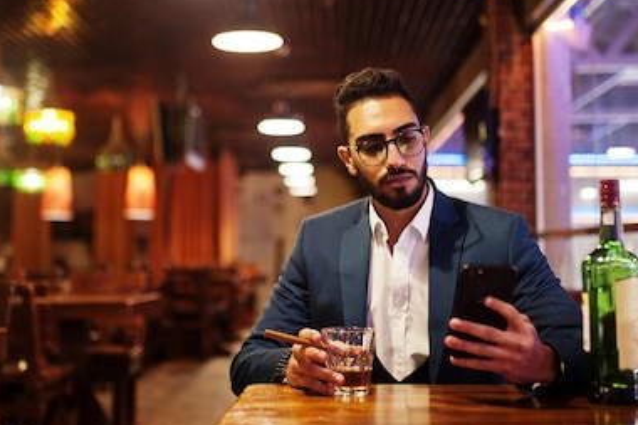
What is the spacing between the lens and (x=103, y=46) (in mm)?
9033

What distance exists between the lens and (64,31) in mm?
8450

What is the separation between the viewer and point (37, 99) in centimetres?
1179

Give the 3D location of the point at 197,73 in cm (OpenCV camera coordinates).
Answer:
(-139, -159, 1058)

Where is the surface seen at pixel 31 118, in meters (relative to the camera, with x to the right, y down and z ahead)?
(-2.99, -0.97, 9.59)

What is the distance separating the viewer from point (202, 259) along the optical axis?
687 inches

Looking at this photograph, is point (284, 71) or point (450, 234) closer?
point (450, 234)

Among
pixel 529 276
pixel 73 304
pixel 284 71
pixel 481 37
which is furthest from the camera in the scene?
pixel 284 71

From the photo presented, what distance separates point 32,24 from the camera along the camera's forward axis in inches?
323

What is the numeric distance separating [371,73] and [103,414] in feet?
13.8

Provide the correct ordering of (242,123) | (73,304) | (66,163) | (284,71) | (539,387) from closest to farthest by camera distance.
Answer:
(539,387) → (73,304) → (284,71) → (242,123) → (66,163)

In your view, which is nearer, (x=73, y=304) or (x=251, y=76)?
(x=73, y=304)

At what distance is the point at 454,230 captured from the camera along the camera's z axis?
2.11m

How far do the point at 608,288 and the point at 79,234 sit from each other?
2103 cm

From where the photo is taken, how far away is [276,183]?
2383 centimetres

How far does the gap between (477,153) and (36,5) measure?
152 inches

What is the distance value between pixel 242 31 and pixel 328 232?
3.21 metres

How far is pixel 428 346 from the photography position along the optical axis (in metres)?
2.05

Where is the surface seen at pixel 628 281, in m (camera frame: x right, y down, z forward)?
(0.52, 0.11, 1.59)

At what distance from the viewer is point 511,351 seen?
1591 mm

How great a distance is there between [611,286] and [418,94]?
35.9ft

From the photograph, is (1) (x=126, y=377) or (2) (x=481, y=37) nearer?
(1) (x=126, y=377)

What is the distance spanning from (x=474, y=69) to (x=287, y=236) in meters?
14.9
